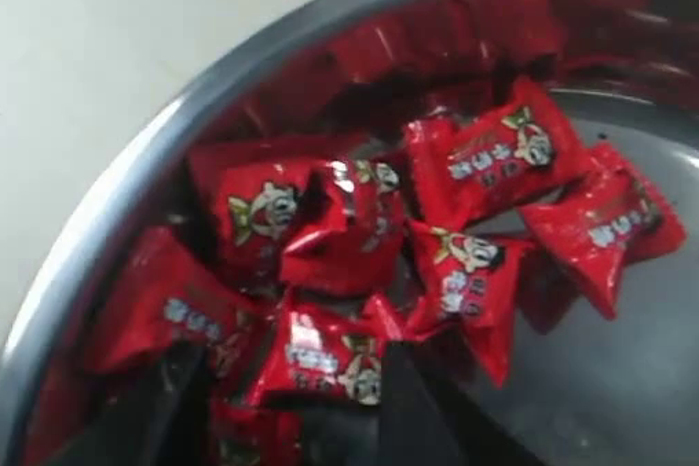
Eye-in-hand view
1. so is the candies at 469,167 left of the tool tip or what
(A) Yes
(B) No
B
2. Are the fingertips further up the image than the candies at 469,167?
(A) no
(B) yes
A
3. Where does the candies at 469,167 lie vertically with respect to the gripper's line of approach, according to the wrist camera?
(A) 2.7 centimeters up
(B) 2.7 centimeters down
A
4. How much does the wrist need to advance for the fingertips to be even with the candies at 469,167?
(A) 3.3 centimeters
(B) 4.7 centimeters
B
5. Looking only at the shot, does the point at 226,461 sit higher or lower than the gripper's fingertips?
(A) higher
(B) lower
B
